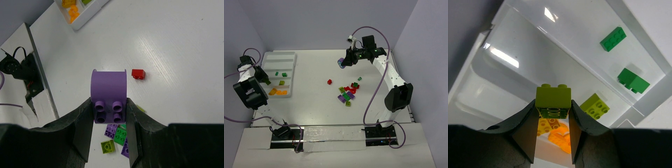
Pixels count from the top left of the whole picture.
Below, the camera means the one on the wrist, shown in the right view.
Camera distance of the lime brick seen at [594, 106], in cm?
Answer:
22.2
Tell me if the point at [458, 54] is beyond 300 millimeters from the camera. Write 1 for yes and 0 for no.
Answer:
0
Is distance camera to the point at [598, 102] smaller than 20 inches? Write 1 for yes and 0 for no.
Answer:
1
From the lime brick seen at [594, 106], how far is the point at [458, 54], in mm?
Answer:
205
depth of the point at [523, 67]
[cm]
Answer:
19.0
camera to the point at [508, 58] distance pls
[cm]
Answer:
18.1
